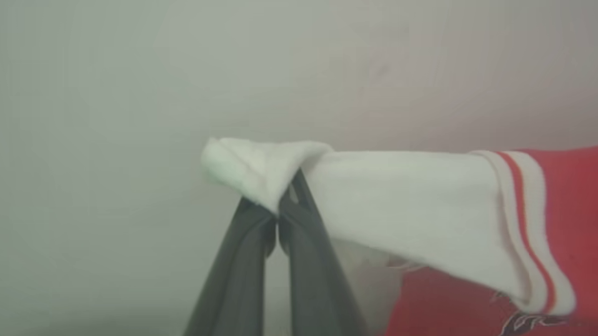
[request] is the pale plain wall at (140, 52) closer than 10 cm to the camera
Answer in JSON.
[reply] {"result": false}
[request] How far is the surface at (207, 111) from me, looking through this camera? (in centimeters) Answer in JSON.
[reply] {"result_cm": 26.9}
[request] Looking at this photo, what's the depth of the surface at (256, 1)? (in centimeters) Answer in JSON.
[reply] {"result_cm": 21.8}
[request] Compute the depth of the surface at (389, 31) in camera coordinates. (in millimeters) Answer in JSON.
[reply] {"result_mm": 228}
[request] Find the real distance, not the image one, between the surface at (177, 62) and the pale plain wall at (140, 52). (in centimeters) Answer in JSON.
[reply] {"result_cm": 3.1}
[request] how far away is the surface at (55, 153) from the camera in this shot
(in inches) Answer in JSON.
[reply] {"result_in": 11.5}
